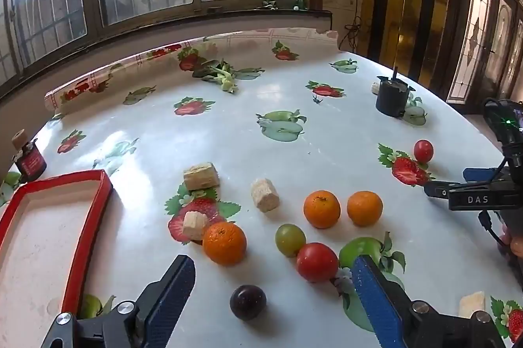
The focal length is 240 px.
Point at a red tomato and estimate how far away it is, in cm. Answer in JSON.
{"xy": [316, 262], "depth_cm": 17.4}
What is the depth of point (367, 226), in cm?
22.6
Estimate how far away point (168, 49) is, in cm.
46.7
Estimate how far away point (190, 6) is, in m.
1.01
